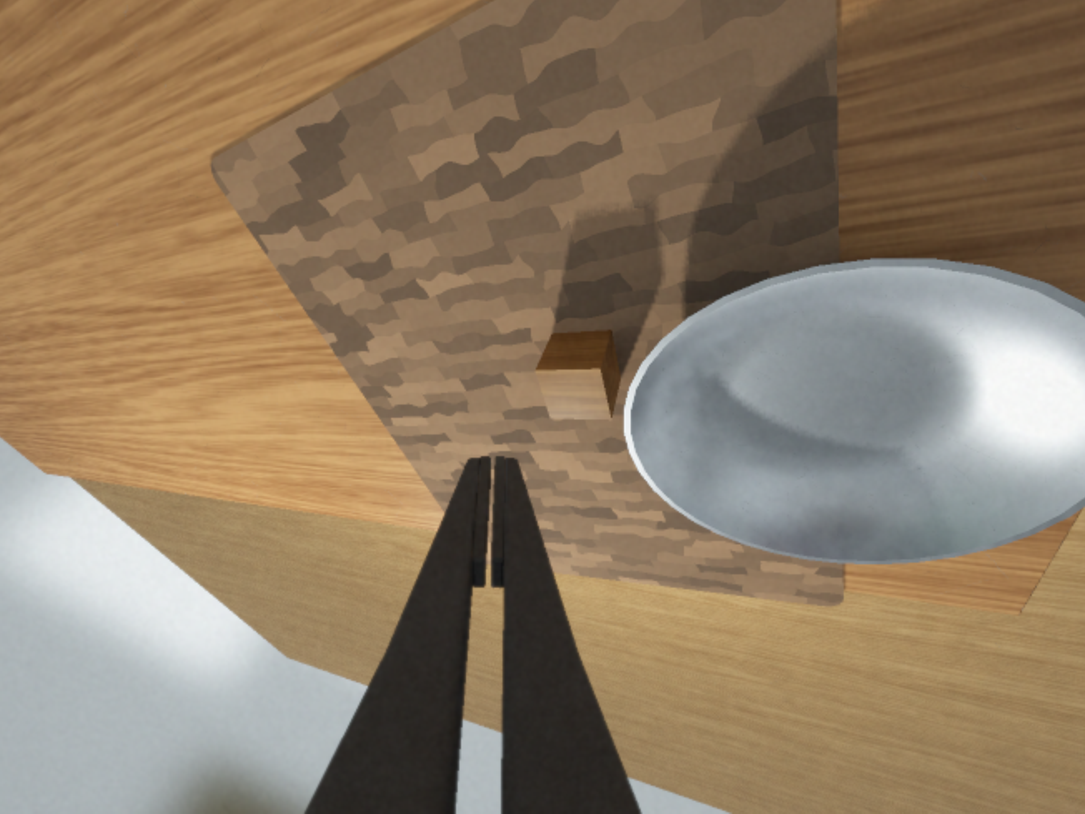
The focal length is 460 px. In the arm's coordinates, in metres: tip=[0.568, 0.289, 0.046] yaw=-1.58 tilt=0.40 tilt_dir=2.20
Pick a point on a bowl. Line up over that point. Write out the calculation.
Bowl: pixel (876, 411)
Where the gripper would land: (604, 219)
Error right in the picture ≈ 0.137 m
Error up in the picture ≈ -0.073 m
Picture right, in the arm's axes = (cos(yaw), sin(yaw)) = (cos(-1.58), sin(-1.58)) = (-0.009, -1.000)
Picture up, in the arm's axes = (-sin(yaw), cos(yaw)) = (1.000, -0.009)
Move = error right * picture right + error up * picture up = 0.137 * (-0.009, -1.000) + (-0.073) * (1.000, -0.009) = (-0.074, -0.136) m
Target = tip + move = (0.568, 0.289) + (-0.074, -0.136) = (0.494, 0.153) m
Length of the move = sqrt((-0.074)^2 + (-0.136)^2) = 0.155 m
Lined up before the move (within 0.02 m)? 0.155 >= 0.02, so no
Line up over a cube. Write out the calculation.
Cube: pixel (579, 375)
Where the gripper would land: (604, 219)
Error right in the picture ≈ 0.003 m
Error up in the picture ≈ -0.064 m
Picture right, in the arm's axes = (cos(yaw), sin(yaw)) = (cos(-1.58), sin(-1.58)) = (-0.009, -1.000)
Picture up, in the arm's axes = (-sin(yaw), cos(yaw)) = (1.000, -0.009)
Move = error right * picture right + error up * picture up = 0.003 * (-0.009, -1.000) + (-0.064) * (1.000, -0.009) = (-0.064, -0.002) m
Target = tip + move = (0.568, 0.289) + (-0.064, -0.002) = (0.504, 0.287) m
Length of the move = sqrt((-0.064)^2 + (-0.002)^2) = 0.064 m
Lined up before the move (within 0.02 m)? 0.064 >= 0.02, so no
